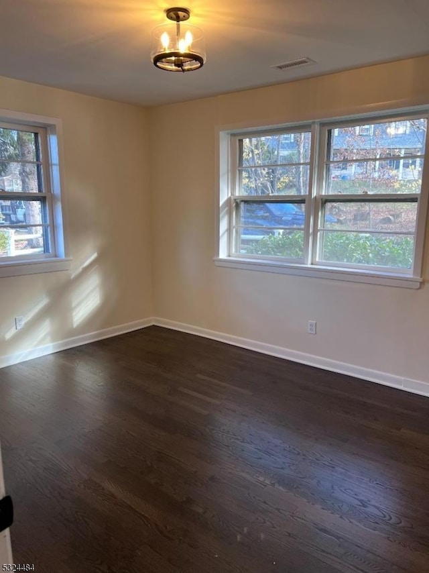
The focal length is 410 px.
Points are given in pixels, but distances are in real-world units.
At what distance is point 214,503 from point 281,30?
2.74m

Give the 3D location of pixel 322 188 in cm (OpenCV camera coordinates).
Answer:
(98, -89, 371)

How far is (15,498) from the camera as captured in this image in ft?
6.82

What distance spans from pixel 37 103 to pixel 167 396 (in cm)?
289

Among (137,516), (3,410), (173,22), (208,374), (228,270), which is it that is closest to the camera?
(137,516)

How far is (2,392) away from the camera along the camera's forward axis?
10.6 ft

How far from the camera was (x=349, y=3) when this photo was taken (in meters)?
2.16

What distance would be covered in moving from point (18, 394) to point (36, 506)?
1356 mm

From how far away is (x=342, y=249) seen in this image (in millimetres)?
3691

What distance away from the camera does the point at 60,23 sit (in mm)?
2430

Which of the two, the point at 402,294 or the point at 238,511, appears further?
the point at 402,294

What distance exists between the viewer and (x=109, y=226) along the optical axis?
14.9 ft

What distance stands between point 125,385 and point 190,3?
8.86ft

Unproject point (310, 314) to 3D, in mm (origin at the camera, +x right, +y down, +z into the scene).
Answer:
(900, 262, 3838)

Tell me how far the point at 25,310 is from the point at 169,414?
190 cm

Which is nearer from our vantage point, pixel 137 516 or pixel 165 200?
pixel 137 516

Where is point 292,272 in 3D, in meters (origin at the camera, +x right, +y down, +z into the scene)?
(0.74, -0.14, 3.88)

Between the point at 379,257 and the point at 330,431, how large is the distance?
5.15 feet

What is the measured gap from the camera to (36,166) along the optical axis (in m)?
3.97

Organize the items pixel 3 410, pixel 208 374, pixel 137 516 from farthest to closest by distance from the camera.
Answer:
pixel 208 374
pixel 3 410
pixel 137 516

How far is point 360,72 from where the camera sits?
10.7 ft

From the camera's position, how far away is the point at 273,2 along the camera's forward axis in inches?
84.7

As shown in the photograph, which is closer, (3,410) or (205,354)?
(3,410)
